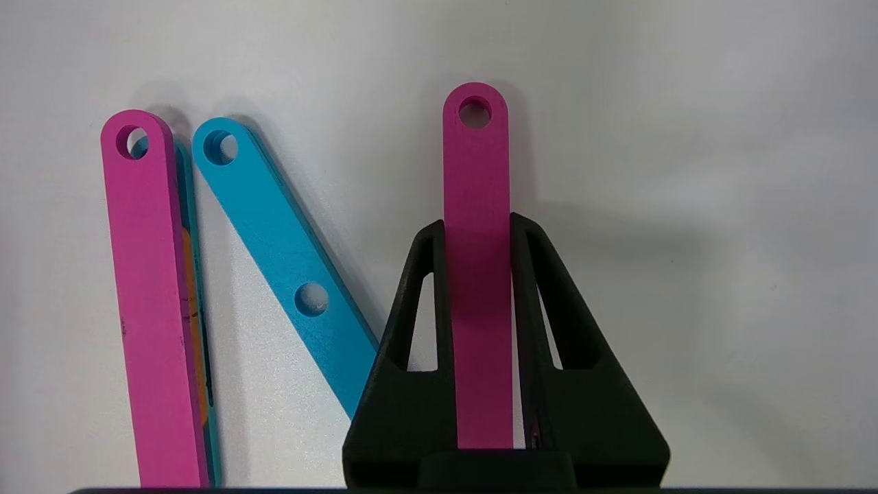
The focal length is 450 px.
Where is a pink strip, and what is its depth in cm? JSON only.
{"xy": [141, 179], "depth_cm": 12.6}
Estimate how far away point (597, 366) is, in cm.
8.2
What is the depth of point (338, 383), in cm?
13.1
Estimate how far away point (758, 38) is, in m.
0.122
